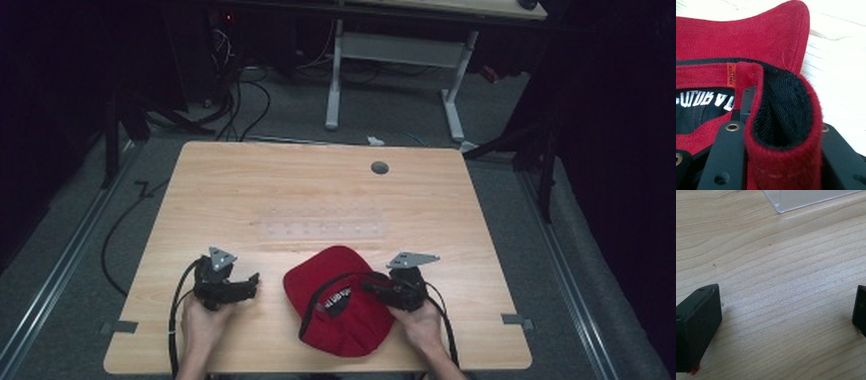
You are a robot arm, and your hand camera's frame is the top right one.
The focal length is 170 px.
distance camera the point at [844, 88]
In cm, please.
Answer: 13.8 centimeters.
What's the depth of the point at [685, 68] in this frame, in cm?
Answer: 11.3 centimeters.
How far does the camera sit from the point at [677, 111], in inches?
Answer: 5.0 inches.
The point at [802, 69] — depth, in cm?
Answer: 15.3 centimeters.
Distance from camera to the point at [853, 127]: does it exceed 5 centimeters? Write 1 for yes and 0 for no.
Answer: 1
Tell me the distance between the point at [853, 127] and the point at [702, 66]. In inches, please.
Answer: 4.4 inches.
